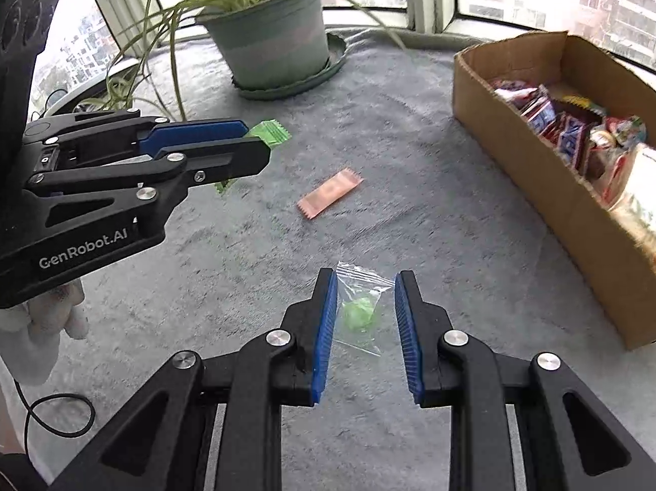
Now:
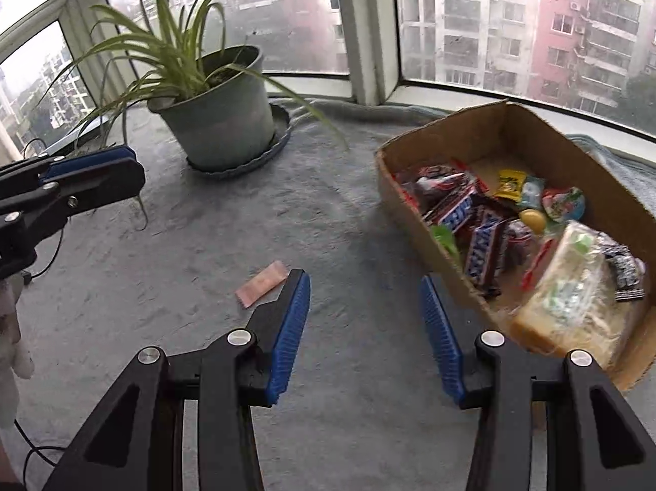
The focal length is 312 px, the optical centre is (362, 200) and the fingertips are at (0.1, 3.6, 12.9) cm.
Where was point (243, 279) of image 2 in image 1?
[306, 189]
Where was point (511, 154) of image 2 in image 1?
[570, 84]
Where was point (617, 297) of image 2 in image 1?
out of view
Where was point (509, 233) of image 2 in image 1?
[591, 141]
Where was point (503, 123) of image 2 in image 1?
[564, 53]
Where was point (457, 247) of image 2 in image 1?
[551, 143]
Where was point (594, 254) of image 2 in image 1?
out of view
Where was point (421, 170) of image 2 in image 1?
[496, 82]
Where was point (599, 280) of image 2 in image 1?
out of view
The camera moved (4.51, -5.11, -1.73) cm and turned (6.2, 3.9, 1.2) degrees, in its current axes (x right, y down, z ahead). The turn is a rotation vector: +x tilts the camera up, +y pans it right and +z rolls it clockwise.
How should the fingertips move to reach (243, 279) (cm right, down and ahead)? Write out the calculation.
Match in image 1: (306, 189)
Lens distortion: too large to triangulate
Depth by eye: about 25.6 cm
Right of the camera: about -10.5 cm
Down from the camera: about 7.1 cm
Offset = (right, down, depth) - fingertips = (-10.5, 7.1, 25.6) - (0.1, 3.6, 12.9) = (-10.6, 3.5, 12.7) cm
Would closing now pinch that exact spot? no
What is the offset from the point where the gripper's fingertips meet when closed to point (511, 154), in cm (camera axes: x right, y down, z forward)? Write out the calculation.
Match in image 1: (570, 84)
Lens distortion: too large to triangulate
Depth by eye: about 31.2 cm
Right of the camera: about 16.4 cm
Down from the camera: about -5.0 cm
Offset = (right, down, depth) - fingertips = (16.4, -5.0, 31.2) - (0.1, 3.6, 12.9) = (16.3, -8.6, 18.3) cm
Would closing now pinch that exact spot? no
